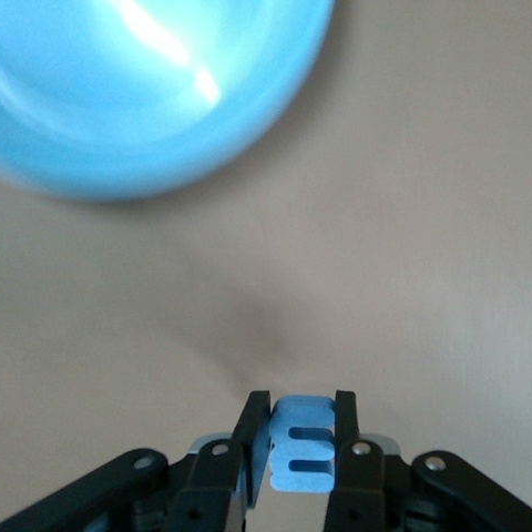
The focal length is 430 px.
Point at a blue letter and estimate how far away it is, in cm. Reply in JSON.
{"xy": [303, 457], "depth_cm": 14.9}
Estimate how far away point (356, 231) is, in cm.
20.2
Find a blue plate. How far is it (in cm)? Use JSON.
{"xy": [136, 89], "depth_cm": 18.6}
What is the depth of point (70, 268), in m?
0.20
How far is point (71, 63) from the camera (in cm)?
18.5
